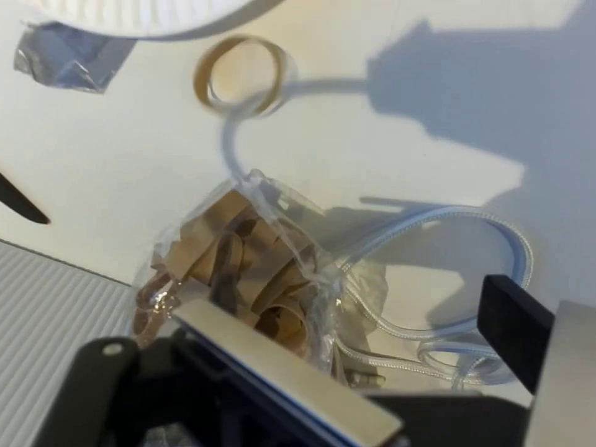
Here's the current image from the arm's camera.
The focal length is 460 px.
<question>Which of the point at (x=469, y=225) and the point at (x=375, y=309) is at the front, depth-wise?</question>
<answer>The point at (x=469, y=225) is closer to the camera.</answer>
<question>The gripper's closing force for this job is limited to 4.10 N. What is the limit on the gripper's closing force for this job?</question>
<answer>4.10 N</answer>
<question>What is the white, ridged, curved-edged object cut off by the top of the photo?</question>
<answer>Probably a paper plate</answer>
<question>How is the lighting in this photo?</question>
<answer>Bright light falls on the pale surface and casts strong, soft-edged shadows across it.</answer>
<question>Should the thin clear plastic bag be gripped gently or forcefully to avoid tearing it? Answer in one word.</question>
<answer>Gently</answer>
